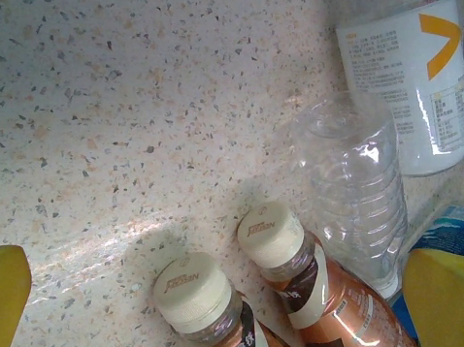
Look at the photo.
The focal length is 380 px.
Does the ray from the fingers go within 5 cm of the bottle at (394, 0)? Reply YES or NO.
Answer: NO.
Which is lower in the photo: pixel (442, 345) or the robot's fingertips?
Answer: In the photo, pixel (442, 345) appears lower than the robot's fingertips.
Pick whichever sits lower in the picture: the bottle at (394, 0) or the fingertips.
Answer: The fingertips are lower in the picture.
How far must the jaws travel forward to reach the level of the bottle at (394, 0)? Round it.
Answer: Looks like 6 in.
